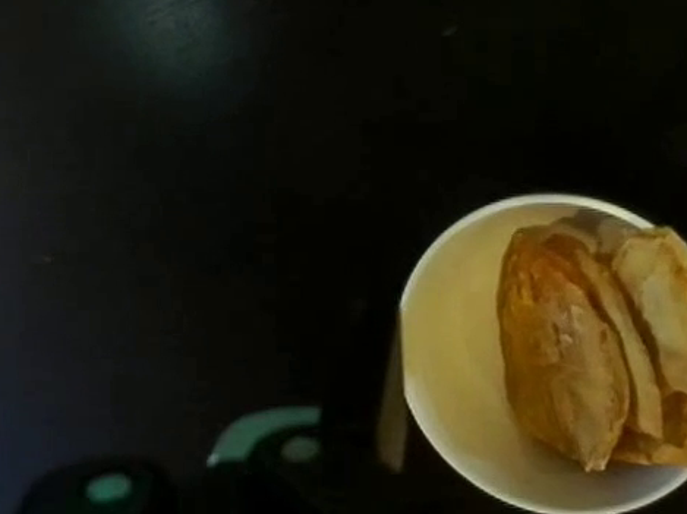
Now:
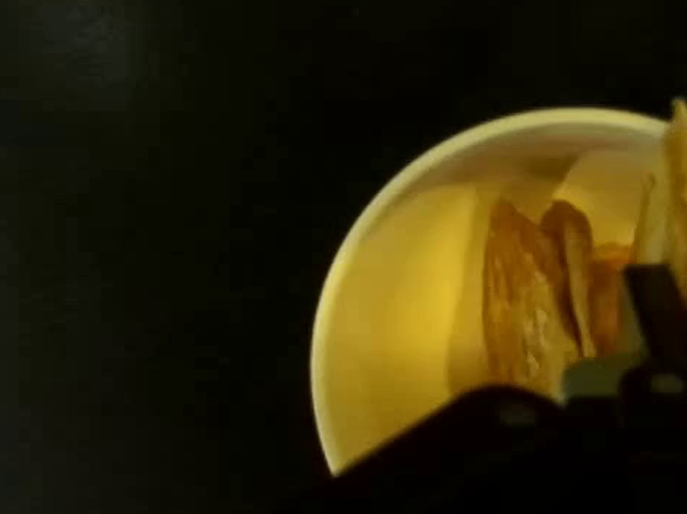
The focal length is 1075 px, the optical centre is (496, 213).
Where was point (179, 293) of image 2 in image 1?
[296, 279]
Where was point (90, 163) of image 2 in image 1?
[231, 192]
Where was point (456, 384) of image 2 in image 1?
[486, 344]
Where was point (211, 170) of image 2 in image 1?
[315, 197]
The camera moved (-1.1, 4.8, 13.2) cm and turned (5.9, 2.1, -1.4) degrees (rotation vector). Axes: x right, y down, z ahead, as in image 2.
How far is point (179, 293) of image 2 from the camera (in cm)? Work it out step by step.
Same point in image 1: (296, 279)
Lens distortion: small
Corrected for the turn = (296, 279) rotated by (-5.9, -2.1, 1.4) degrees = (249, 387)
Disparity in y = 387 − 293 = 94 px
Pixels from centre = 387 − 213 = 174 px
Depth = (focal length × move down − pixels from centre × move ahead) ÷ disparity = (1075 × 4.8 − 174 × 13.2) ÷ 94 = (5160 − 2296.8) ÷ 94 = 2863.2 ÷ 94 = 30.5 cm
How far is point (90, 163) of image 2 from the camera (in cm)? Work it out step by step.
Same point in image 1: (231, 192)
Lens distortion: small
Corrected for the turn = (231, 192) rotated by (-5.9, -2.1, 1.4) degrees = (187, 296)
Disparity in y = 296 − 163 = 133 px
Pixels from centre = 296 − 213 = 83 px
Depth = (focal length × move down − pixels from centre × move ahead) ÷ disparity = (1075 × 4.8 − 83 × 13.2) ÷ 133 = (5160 − 1095.6) ÷ 133 = 4064.4 ÷ 133 = 30.6 cm
